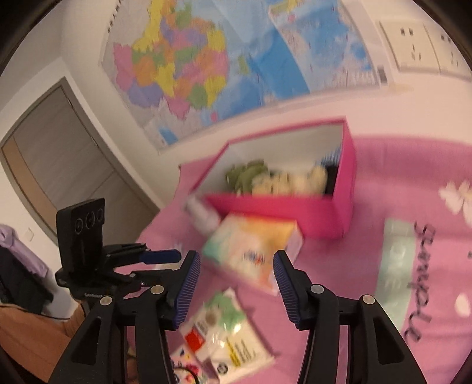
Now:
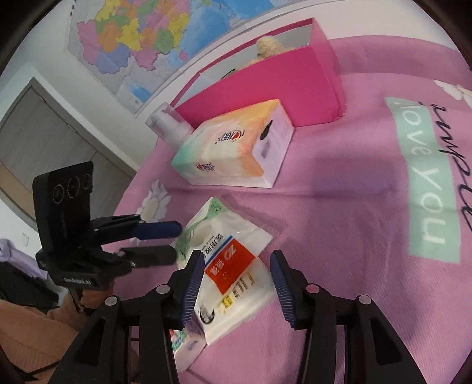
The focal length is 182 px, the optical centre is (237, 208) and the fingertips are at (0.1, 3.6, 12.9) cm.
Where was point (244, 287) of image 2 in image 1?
[248, 357]
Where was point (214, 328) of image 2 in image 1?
[226, 377]
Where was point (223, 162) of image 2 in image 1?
[245, 275]
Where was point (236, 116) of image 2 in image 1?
[260, 232]
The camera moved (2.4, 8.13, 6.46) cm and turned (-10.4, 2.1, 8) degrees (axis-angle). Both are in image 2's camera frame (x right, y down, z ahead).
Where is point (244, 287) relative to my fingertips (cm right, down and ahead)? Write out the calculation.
Match in image 1: (248, 357)
Lens distortion: too large to triangulate
Estimated depth ≈ 12.0 cm
Right of the camera ≈ 0.5 cm
Down from the camera ≈ 5.6 cm
Offset = (right, down, depth) - fingertips = (0.5, 5.6, 12.0) - (0.1, 3.6, 12.9) = (0.4, 2.0, -0.9) cm
Is that point where the fingertips would close? maybe
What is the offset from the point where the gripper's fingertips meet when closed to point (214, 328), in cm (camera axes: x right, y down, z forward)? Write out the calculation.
Match in image 1: (226, 377)
Lens distortion: too large to triangulate
Estimated depth ≈ 11.4 cm
Right of the camera ≈ -1.7 cm
Down from the camera ≈ 9.0 cm
Offset = (right, down, depth) - fingertips = (-1.7, 9.0, 11.4) - (0.1, 3.6, 12.9) = (-1.8, 5.4, -1.5) cm
Is that point where the fingertips would close? no
